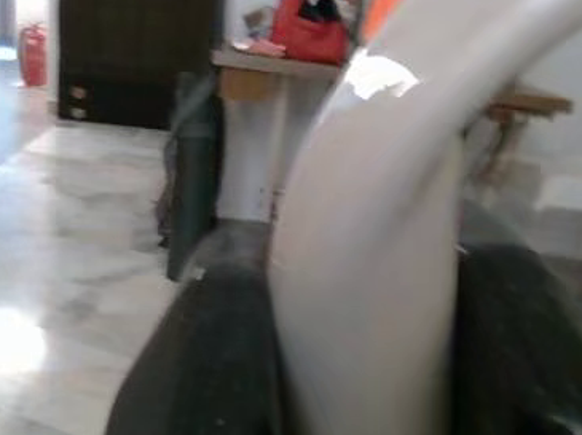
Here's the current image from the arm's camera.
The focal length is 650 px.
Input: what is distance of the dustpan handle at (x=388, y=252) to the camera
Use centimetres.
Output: It's 6.3 centimetres away.
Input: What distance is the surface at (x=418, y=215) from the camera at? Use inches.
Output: About 2.5 inches.
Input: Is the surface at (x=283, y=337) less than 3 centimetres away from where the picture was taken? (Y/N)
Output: N
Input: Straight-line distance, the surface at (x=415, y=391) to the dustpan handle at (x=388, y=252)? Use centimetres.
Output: Close to 1.7 centimetres.
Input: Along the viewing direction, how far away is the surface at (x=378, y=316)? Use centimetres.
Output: Its depth is about 6.5 centimetres.
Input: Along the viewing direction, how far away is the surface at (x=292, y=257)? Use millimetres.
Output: Depth: 67 millimetres.
